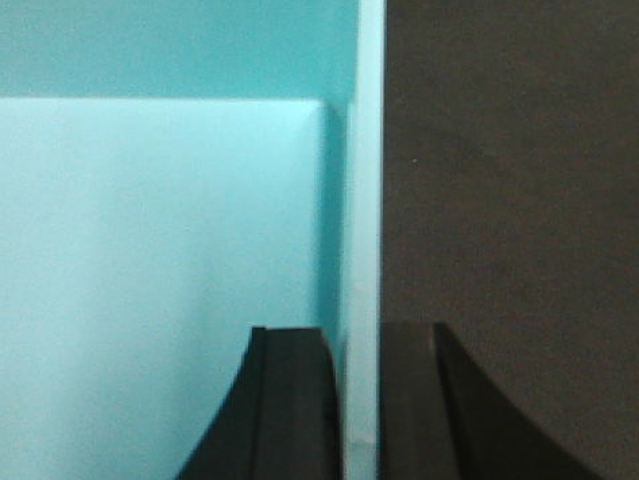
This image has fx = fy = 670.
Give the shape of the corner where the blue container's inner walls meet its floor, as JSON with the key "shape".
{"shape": "roughly right-angled"}
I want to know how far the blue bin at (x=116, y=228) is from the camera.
218 mm.
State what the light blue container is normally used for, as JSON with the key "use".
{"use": "holding or storing items"}
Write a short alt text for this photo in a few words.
Gripper fingers straddling the rim of an empty turquoise bin
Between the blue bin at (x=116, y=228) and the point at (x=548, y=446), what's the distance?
167 mm.
